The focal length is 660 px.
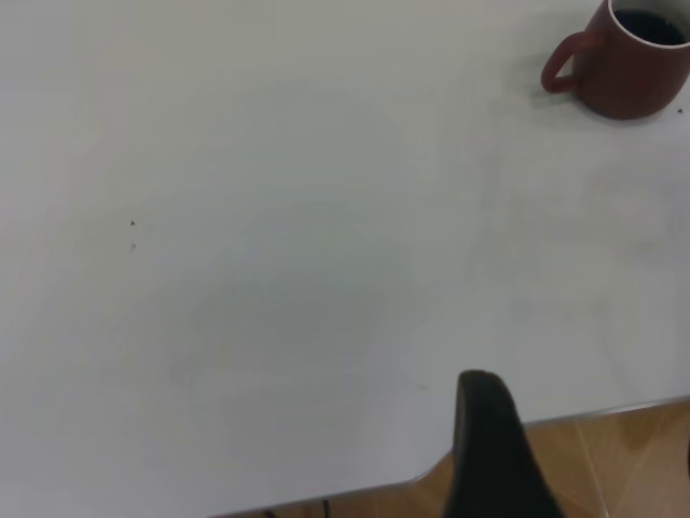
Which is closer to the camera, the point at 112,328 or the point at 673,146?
the point at 112,328

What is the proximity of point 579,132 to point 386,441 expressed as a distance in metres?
0.309

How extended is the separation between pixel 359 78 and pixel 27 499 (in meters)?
0.418

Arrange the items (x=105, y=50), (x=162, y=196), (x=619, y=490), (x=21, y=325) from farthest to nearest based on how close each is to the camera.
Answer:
(x=619, y=490), (x=105, y=50), (x=162, y=196), (x=21, y=325)

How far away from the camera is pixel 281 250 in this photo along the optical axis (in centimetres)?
51.7

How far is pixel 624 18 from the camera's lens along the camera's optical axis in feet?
1.724

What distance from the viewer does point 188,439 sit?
0.457 m

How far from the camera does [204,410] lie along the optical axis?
465mm

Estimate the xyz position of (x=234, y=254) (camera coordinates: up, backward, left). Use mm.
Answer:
(10, -516, 92)

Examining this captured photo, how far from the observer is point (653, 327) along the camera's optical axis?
489 mm

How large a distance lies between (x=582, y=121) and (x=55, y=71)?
464 mm

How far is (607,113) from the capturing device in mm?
563

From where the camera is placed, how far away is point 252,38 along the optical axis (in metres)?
0.609

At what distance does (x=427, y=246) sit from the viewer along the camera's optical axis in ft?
1.701

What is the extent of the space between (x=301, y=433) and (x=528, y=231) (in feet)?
0.772

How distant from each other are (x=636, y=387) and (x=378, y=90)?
320 mm

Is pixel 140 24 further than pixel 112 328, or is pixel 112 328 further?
pixel 140 24

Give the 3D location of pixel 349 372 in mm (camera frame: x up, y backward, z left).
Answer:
(-77, -476, 2)

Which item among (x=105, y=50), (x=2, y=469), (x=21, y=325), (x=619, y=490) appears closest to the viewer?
(x=2, y=469)

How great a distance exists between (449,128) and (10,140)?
0.371 m

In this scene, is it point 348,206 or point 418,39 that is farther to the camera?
point 418,39

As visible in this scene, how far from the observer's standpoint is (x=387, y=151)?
1.824ft

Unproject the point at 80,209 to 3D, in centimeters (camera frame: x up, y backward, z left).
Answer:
(4.6, -53.3, 21.8)
